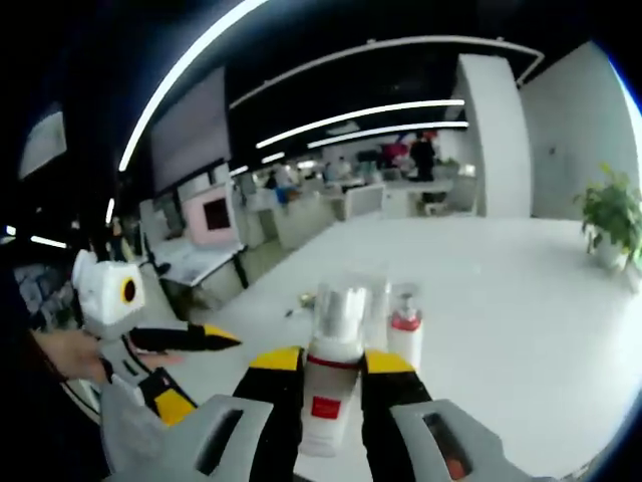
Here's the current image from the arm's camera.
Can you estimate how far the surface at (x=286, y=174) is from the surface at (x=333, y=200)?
Approx. 2.07 m

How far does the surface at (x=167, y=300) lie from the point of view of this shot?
Approx. 1.27 m

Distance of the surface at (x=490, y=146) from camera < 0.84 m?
No

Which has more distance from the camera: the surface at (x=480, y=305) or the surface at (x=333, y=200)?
The surface at (x=333, y=200)

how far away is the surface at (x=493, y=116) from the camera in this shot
Approx. 1.68 m

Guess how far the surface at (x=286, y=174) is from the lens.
Approx. 4.34 m

